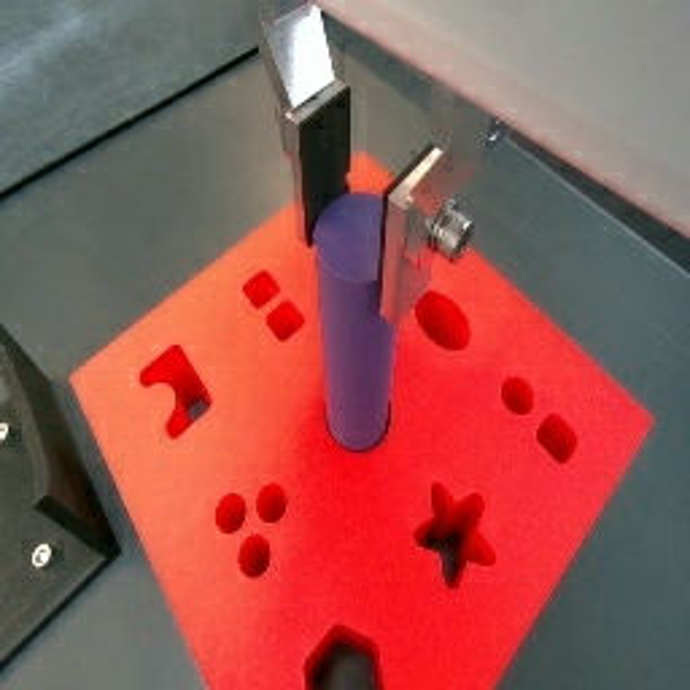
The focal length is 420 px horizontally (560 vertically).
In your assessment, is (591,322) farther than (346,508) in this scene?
Yes

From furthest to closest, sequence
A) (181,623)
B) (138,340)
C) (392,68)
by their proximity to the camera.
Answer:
(392,68)
(138,340)
(181,623)

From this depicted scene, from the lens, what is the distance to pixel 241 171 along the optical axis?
0.39 metres

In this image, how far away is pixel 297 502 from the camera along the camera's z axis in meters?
0.20

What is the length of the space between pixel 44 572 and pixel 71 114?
31.7 cm

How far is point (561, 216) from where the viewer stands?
35.6 cm

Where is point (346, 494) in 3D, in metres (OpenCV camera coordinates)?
(0.004, 0.055, 0.207)

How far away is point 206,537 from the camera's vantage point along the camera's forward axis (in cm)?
19.8

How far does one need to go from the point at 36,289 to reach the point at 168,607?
0.22m

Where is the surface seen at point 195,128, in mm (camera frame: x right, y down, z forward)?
(-140, -161, 413)

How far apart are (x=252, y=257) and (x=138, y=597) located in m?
0.16

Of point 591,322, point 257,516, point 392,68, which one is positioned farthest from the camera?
point 392,68

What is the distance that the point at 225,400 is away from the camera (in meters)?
0.23

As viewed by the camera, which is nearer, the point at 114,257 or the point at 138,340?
the point at 138,340

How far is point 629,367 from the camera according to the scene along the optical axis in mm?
293

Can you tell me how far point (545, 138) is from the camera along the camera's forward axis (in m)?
0.07

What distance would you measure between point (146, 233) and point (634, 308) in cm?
39.0

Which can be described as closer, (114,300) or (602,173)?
(602,173)

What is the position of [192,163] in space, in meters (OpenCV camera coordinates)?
(-0.135, -0.127, 0.391)

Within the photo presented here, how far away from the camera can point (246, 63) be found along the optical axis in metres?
0.46

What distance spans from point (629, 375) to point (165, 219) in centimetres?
37.0

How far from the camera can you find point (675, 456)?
265 millimetres

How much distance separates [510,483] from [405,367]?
0.230ft
